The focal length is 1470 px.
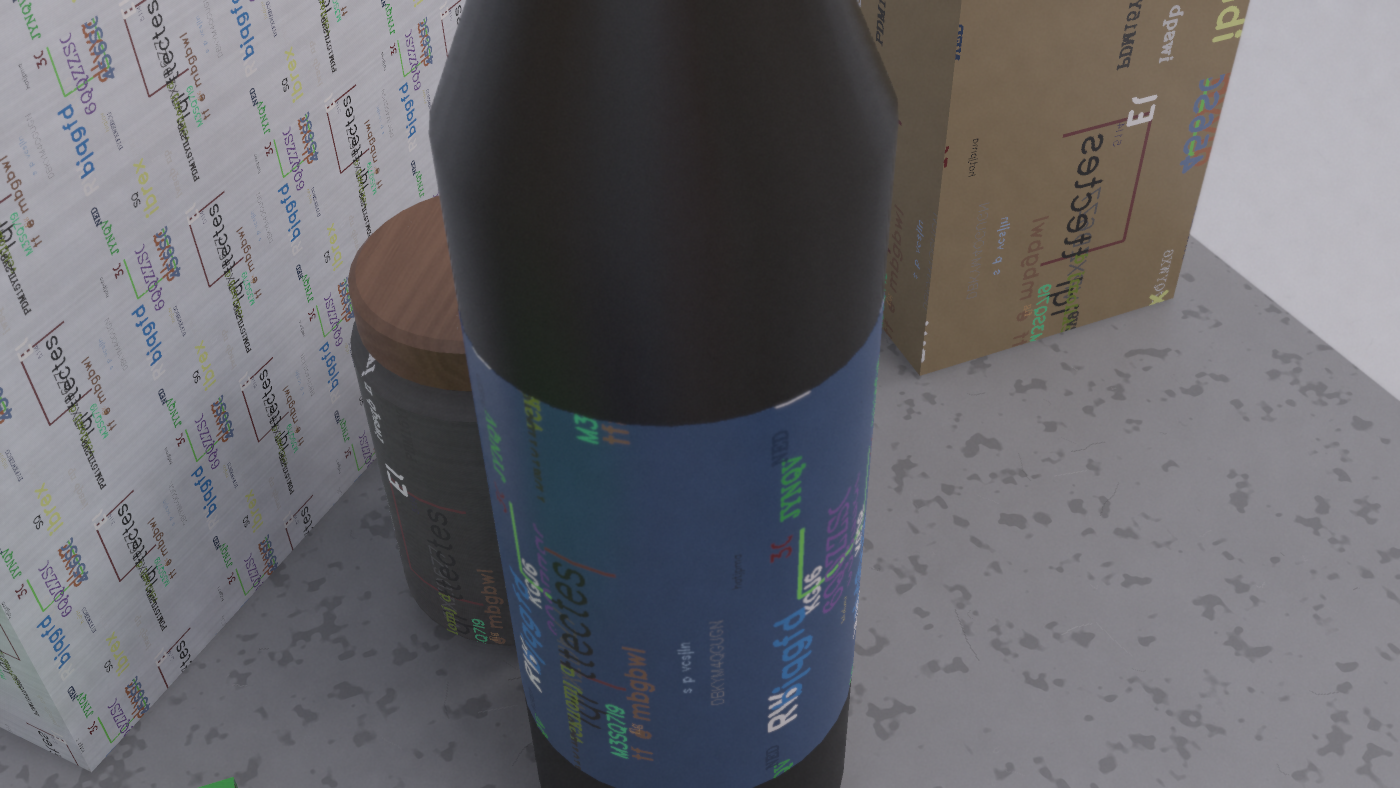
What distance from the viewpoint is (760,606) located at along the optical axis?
0.271 meters

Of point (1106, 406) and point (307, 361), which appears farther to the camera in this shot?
point (1106, 406)

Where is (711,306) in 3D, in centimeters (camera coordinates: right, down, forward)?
(0.2, -1.3, 21.9)

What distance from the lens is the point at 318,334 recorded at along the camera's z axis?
0.396m

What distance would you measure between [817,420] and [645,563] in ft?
0.133

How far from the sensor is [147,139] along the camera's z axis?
0.318 m

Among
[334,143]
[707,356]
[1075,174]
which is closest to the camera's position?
[707,356]

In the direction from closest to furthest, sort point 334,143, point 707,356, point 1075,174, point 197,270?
1. point 707,356
2. point 197,270
3. point 334,143
4. point 1075,174

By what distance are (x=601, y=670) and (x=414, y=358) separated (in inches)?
3.30

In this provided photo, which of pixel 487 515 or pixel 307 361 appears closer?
pixel 487 515

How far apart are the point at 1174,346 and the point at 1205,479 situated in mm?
59

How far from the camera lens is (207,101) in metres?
0.331

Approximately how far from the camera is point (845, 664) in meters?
0.315

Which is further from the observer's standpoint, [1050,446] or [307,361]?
[1050,446]

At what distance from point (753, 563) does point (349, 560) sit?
187mm

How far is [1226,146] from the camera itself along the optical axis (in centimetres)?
194.4

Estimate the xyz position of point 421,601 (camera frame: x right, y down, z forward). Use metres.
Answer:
(-0.074, 0.055, 0.389)

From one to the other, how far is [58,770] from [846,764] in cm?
19.6

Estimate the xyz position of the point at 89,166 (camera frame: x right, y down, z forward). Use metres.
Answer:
(-0.127, -0.047, 0.305)

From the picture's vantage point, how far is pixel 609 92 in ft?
0.668

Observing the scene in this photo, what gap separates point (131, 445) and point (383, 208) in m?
0.101

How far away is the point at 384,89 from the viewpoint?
0.391 meters

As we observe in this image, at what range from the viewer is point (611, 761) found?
306 millimetres
